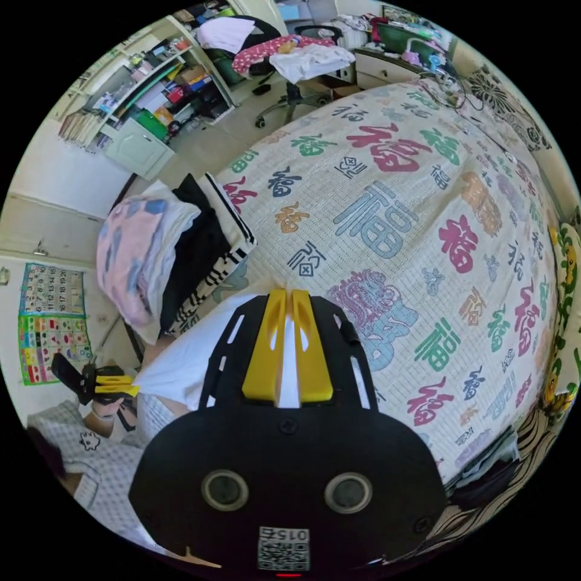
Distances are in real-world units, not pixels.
Can you estimate how far the spot at pixel (302, 218) is from the spot at pixel (347, 228)? -> 4.1 in
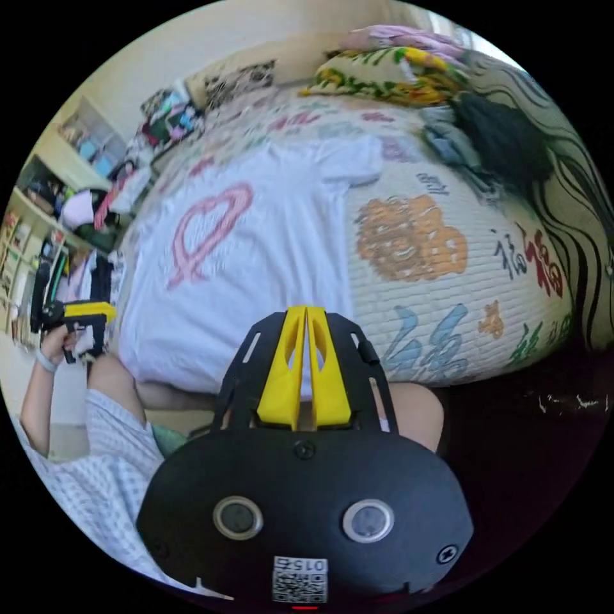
Can you estimate how far the spot at pixel (371, 174) is from the spot at pixel (175, 373)? -> 24.6 in
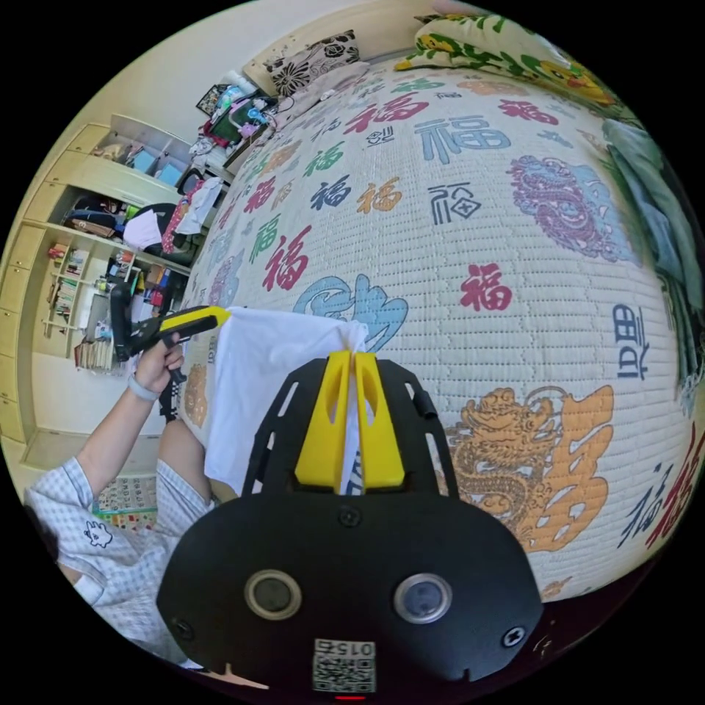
Can you estimate how far the spot at pixel (459, 467) is from the spot at pixel (496, 509)? -> 2.4 in
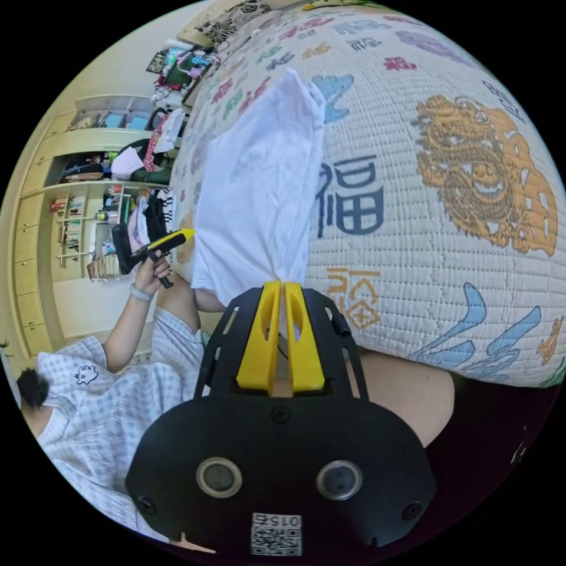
Can you estimate how far the spot at pixel (407, 355) is from the spot at pixel (338, 185)? -> 7.6 in
